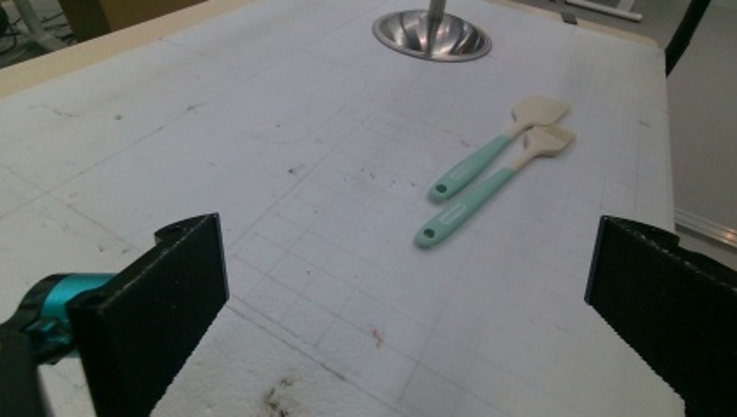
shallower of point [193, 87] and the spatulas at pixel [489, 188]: The spatulas at pixel [489, 188]
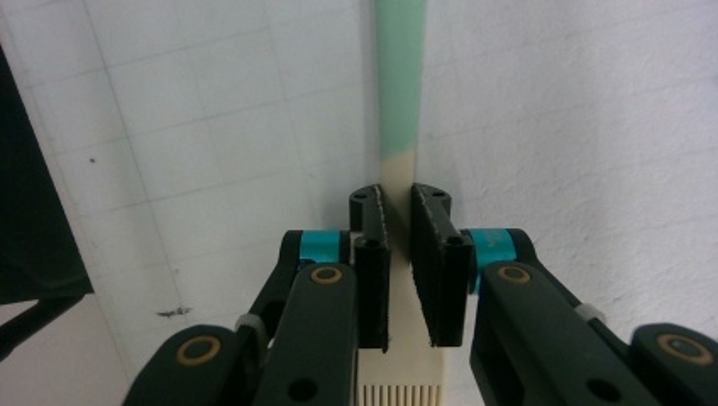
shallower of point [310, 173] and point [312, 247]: Point [312, 247]
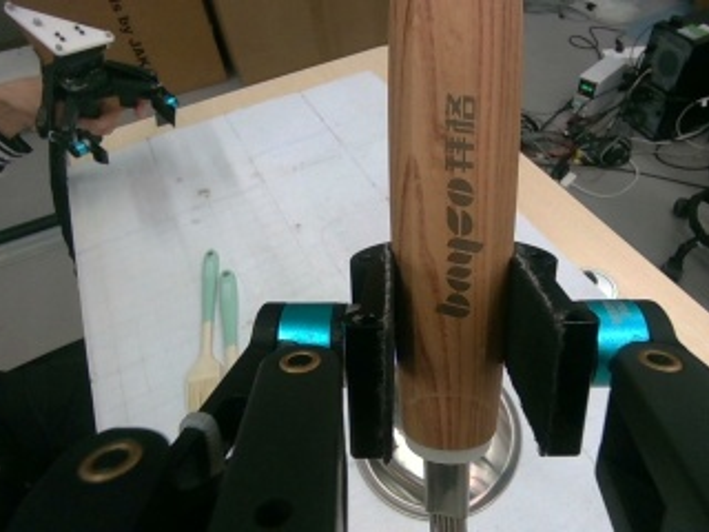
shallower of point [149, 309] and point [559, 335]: Point [559, 335]
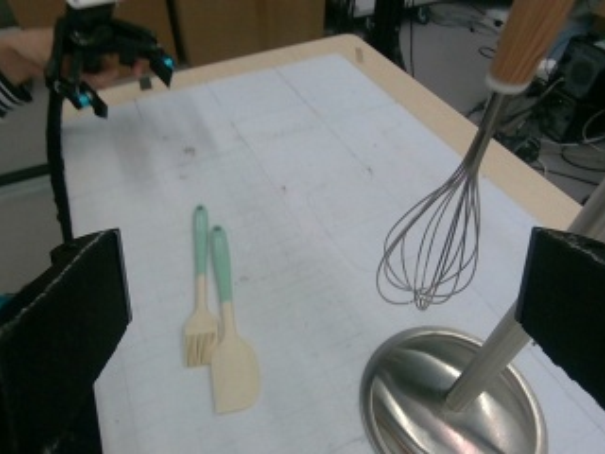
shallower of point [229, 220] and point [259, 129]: Point [229, 220]
